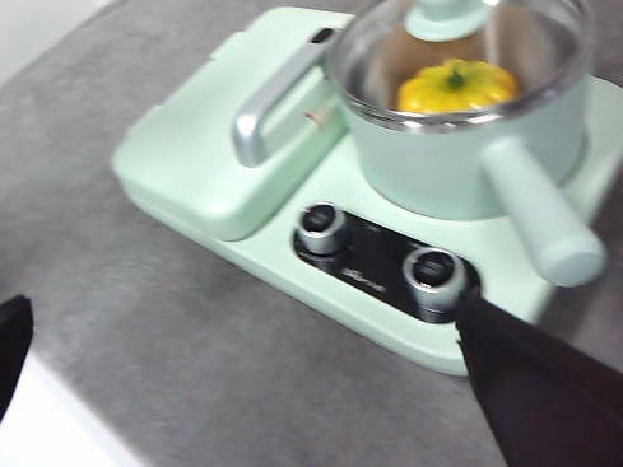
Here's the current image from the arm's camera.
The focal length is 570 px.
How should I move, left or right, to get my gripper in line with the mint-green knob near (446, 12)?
Right, judging by the image.
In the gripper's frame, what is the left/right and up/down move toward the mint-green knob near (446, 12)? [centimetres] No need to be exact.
It's 12 cm right and 4 cm up in the gripper's frame.
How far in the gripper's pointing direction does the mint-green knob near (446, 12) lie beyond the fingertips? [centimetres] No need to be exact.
Approx. 25 cm.
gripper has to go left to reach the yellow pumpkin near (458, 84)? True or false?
false
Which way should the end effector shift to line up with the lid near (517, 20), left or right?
Should be right.
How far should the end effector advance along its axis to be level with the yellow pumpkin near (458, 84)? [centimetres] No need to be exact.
It's 29 cm.
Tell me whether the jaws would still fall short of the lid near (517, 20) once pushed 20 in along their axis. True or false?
false
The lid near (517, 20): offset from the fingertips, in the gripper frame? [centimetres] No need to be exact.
Using the gripper's own axes, the move from the fingertips to the lid near (517, 20) is 19 cm right, 3 cm up and 30 cm forward.
